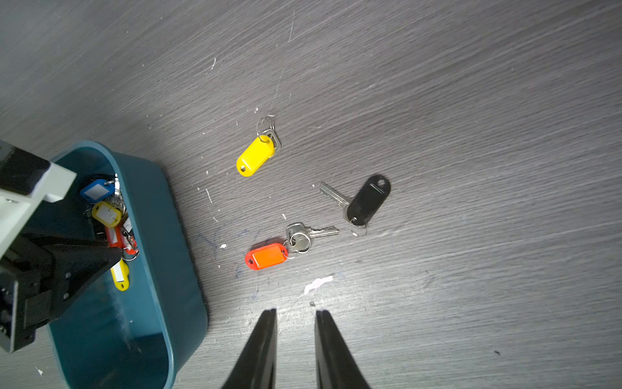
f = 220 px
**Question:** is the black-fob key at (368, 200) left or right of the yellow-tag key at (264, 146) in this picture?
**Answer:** Right.

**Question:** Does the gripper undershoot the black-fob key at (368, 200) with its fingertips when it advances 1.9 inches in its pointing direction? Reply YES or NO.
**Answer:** YES.

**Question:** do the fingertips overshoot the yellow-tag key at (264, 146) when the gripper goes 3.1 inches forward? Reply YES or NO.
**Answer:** NO.

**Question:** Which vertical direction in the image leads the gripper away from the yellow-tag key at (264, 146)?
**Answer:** Down.

